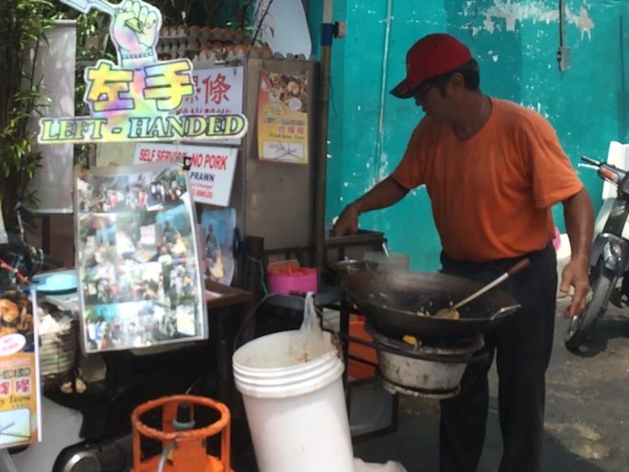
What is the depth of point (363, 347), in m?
3.404
